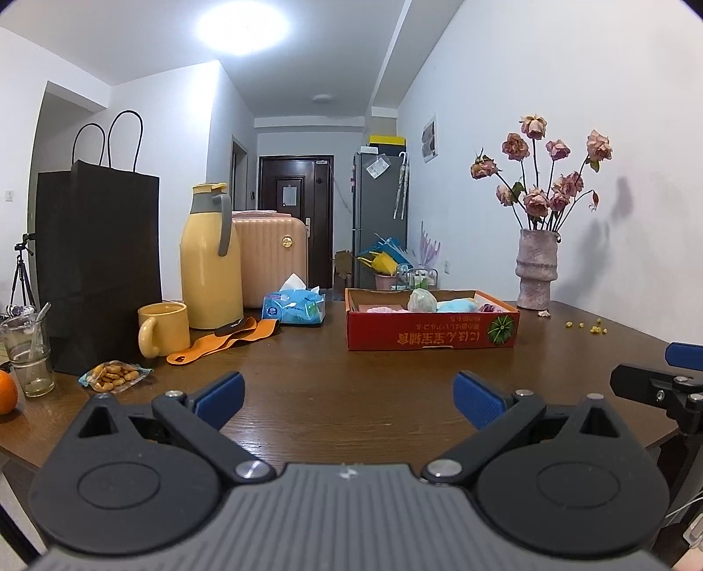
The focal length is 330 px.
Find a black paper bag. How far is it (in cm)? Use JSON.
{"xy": [99, 264], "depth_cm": 39.0}
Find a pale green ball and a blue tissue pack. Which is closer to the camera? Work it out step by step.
Pale green ball: pixel (421, 302), depth ≈ 62.7 cm
Blue tissue pack: pixel (295, 308), depth ≈ 70.0 cm
Depths: 62.7 < 70.0
Closer to the camera: pale green ball
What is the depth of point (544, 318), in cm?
77.8
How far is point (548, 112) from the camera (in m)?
0.951
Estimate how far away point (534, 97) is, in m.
1.026
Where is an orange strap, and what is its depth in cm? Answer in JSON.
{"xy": [225, 342], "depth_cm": 56.0}
